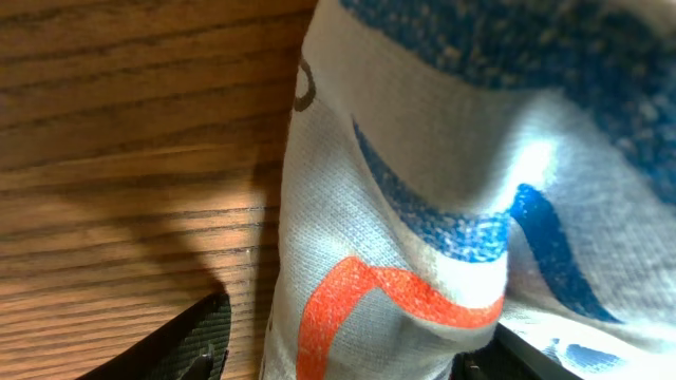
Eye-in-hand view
Sideways, where's the cloth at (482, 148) compared to the fingertips?

Right: 21 mm.

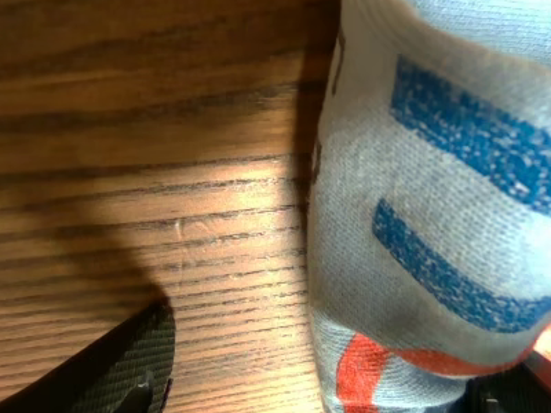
Sideways, where's the cloth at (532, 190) compared to the fingertips?

Right: 24 mm.

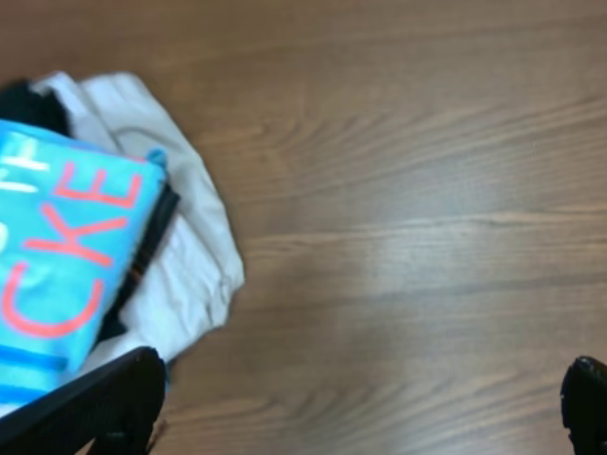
Sideways, where's the cloth at (48, 219) compared to the fingertips?

Left: 220 mm.

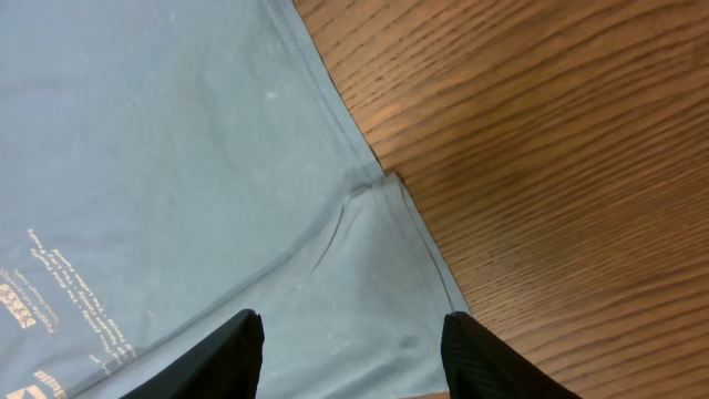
Sideways, where's the cloth at (203, 204) compared to the fingertips?

Left: 102 mm.

